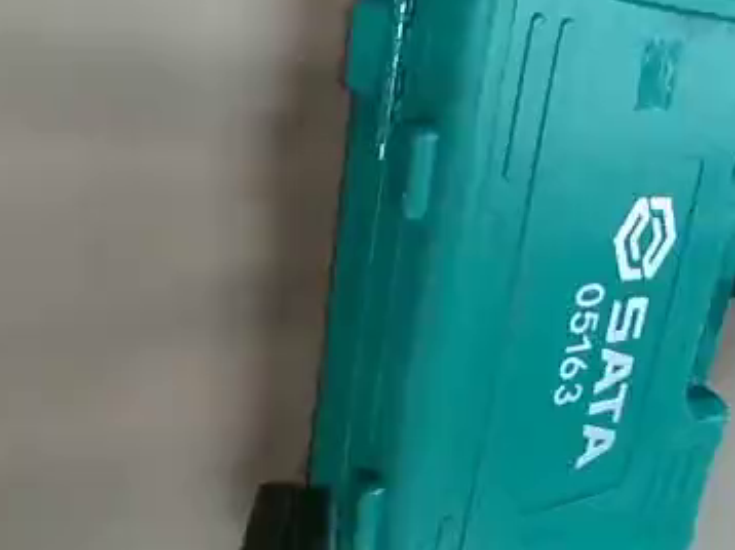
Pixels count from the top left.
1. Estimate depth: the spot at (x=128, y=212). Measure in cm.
30.1 centimetres
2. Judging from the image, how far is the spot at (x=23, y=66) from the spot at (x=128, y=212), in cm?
6.5 centimetres
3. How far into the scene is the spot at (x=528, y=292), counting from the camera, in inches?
13.2 inches
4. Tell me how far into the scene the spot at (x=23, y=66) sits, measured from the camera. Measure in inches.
10.4 inches
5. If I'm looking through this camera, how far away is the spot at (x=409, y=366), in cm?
32.4 centimetres
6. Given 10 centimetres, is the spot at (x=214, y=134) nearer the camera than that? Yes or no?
No
